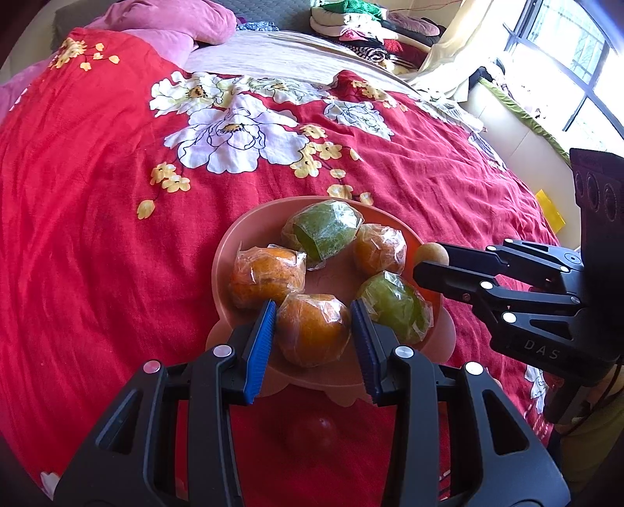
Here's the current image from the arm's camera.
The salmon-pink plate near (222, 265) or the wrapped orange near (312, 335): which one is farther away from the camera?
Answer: The salmon-pink plate
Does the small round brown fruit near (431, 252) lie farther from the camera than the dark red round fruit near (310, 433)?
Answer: Yes
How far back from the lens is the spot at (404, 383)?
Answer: 6.4 cm
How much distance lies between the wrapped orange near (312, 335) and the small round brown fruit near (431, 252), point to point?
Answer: 9.3 cm
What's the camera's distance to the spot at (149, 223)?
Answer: 14.3 cm
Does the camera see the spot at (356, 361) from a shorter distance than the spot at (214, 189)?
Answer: Yes
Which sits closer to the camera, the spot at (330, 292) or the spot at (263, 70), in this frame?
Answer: The spot at (330, 292)
